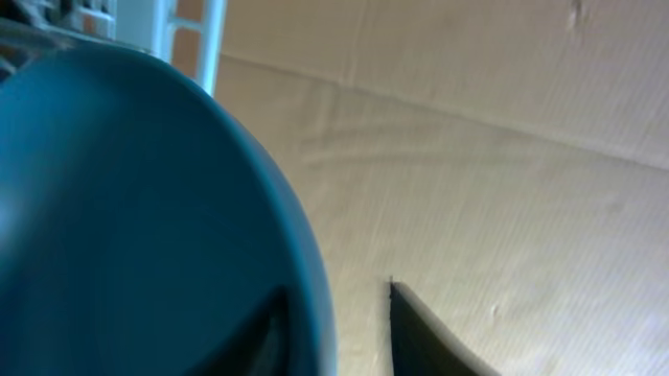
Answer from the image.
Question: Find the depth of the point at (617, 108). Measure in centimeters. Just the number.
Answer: 32.3

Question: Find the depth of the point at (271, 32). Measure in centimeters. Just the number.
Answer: 39.6

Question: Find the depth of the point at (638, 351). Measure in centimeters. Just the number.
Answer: 36.8

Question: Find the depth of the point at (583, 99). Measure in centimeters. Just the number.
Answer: 32.9

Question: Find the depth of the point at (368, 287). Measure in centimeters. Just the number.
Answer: 44.4

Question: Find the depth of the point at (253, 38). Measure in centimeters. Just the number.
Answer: 40.4

